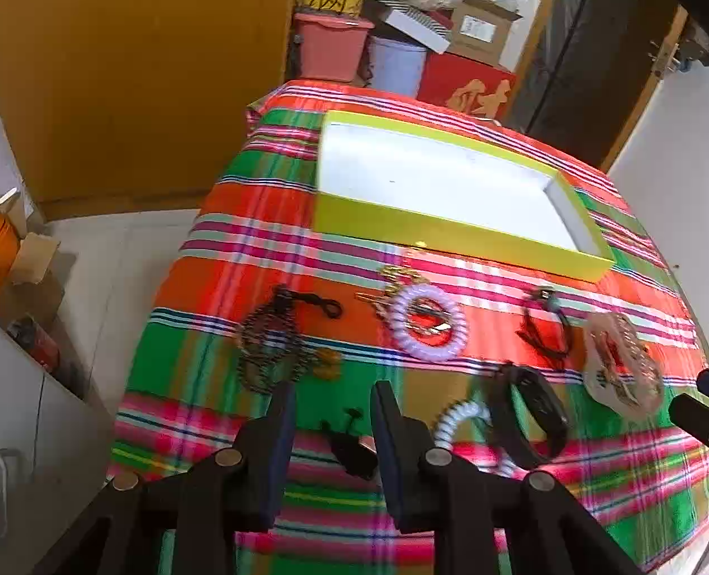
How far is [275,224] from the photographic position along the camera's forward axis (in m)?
0.24

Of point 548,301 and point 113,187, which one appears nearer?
point 548,301

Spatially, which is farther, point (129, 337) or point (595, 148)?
point (595, 148)

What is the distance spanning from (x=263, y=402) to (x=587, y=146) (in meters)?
2.25

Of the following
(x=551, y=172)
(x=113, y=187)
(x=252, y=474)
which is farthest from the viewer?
(x=113, y=187)

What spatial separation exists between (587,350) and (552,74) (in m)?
1.93

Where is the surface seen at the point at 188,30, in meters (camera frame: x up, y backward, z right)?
(0.539, -0.502, -0.332)

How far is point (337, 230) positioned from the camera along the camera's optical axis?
0.24m

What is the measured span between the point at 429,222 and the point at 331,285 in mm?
81

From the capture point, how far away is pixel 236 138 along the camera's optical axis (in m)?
0.76

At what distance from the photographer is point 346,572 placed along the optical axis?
11.8 cm

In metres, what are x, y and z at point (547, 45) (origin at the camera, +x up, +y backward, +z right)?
(1.265, -1.257, 1.023)

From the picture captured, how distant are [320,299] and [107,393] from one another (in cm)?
66.0

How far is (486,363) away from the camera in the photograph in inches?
8.05

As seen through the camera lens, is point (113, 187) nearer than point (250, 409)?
No

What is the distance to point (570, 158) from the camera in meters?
0.49

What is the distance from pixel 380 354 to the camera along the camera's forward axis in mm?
194

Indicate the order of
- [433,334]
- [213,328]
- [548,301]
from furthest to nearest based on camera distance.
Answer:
[548,301] → [433,334] → [213,328]

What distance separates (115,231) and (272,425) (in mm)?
1021

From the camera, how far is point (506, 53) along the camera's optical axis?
1.06m

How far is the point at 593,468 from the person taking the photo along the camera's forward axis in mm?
168

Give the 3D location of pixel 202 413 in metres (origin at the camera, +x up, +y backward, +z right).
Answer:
(-0.062, -0.152, -0.075)

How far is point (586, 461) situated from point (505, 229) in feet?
0.69
